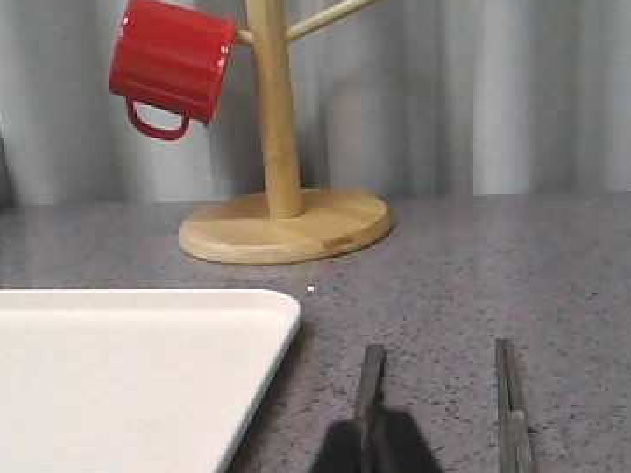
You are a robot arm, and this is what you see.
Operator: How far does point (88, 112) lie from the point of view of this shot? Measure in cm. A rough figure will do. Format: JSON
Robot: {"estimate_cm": 72}
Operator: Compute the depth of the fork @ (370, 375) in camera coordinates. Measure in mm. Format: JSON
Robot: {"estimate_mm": 390}
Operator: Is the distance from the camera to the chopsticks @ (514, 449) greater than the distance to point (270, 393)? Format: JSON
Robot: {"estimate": false}
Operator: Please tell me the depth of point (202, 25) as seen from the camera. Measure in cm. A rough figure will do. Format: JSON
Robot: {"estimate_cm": 54}
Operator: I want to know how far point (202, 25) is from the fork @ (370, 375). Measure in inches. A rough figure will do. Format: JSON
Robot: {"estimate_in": 10}
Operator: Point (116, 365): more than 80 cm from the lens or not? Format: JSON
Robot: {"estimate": false}
